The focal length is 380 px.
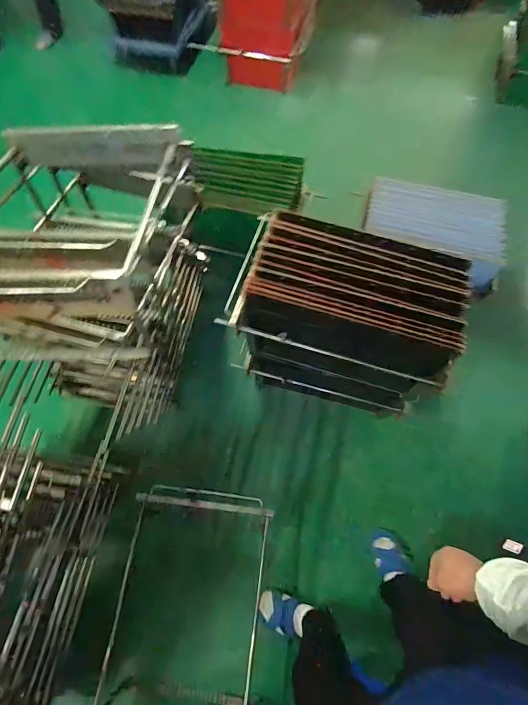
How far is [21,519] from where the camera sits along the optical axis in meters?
0.751

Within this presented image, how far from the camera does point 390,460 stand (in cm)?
143.3

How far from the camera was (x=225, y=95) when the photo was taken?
84.82 inches

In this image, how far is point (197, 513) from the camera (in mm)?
1314

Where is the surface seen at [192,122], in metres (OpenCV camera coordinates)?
(-0.432, -1.385, 2.270)

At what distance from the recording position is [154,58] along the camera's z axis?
85.21 inches

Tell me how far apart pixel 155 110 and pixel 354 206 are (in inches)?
51.89

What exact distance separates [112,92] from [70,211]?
1.580 metres

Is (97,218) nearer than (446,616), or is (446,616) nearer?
(446,616)

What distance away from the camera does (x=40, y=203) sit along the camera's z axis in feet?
3.279

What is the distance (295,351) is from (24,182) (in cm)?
96.1

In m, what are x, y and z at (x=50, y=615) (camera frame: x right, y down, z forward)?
(-0.515, 0.635, 0.907)

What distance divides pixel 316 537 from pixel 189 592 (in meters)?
0.453

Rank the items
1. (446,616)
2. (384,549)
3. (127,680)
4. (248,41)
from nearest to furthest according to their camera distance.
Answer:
(446,616) < (127,680) < (384,549) < (248,41)

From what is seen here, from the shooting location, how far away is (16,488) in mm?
725

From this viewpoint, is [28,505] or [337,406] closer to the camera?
[28,505]

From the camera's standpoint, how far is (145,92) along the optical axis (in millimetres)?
2203

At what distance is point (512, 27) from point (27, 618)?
321.1 cm

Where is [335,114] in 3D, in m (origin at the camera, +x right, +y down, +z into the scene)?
(0.454, -1.510, 2.390)

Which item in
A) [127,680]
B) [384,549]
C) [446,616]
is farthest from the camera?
[384,549]

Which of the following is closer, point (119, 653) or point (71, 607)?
point (71, 607)

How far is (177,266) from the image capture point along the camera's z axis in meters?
1.168

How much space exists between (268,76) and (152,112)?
72.1cm
